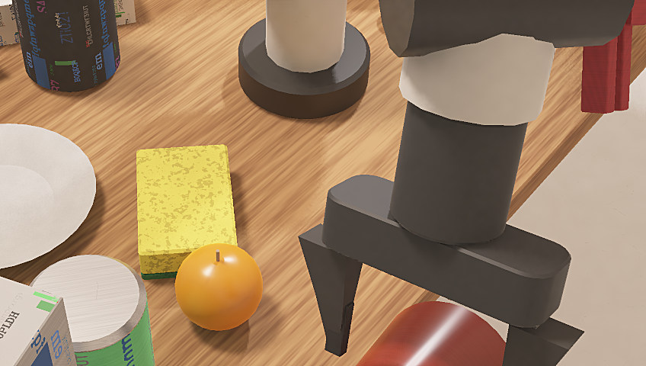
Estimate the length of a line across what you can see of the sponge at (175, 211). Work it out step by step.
Actual span ≈ 7.1 cm
Edges: (138, 215), (232, 207)
Span in the image = √((232 - 138)² + (215 - 207)²) = 94 px
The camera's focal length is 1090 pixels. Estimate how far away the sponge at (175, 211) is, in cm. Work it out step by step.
Distance from the camera = focal length × actual span / span in the image = 1090 × 7.1 / 94 = 82.3 cm
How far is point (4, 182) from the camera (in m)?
0.862
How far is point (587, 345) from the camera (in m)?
1.746
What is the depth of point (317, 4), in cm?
87.4
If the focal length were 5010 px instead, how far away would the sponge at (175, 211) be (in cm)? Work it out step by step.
Distance from the camera = focal length × actual span / span in the image = 5010 × 7.1 / 94 = 378.4 cm
